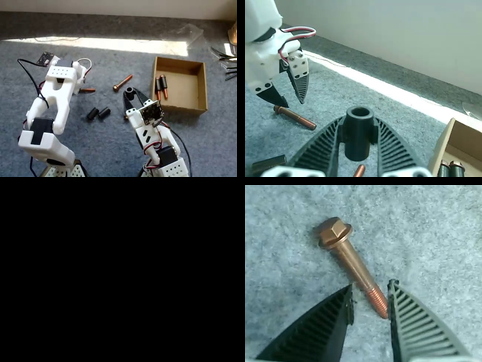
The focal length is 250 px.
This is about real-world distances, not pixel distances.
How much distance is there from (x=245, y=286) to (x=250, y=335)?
1.39 inches

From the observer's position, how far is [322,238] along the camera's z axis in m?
0.132

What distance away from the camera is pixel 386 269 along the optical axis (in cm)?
15.8

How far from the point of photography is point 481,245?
16.3 cm

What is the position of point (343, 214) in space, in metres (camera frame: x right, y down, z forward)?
(-0.012, -0.034, 0.139)

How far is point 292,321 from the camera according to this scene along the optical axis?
162 mm

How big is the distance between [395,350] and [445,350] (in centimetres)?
1.9

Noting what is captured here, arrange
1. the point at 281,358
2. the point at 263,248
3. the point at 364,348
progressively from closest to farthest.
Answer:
the point at 281,358 → the point at 263,248 → the point at 364,348

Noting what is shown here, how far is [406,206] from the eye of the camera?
14.4cm

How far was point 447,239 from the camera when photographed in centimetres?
15.7

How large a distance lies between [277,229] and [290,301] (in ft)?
0.152

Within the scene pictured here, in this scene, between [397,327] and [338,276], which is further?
[338,276]

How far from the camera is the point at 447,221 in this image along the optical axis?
0.498 ft

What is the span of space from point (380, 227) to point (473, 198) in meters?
0.060

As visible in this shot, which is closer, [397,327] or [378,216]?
[397,327]

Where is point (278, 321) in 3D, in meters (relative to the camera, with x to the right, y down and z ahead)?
(-0.054, 0.031, 0.160)

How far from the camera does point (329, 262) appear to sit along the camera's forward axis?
0.149 meters

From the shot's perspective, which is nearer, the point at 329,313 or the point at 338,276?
the point at 329,313

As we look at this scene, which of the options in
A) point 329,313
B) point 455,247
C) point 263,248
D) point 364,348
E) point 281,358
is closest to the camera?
point 281,358

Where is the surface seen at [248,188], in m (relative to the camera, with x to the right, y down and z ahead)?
(-0.059, -0.044, 0.125)

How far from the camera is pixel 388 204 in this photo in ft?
0.463

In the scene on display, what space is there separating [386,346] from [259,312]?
0.091 meters

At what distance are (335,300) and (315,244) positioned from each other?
0.043 m
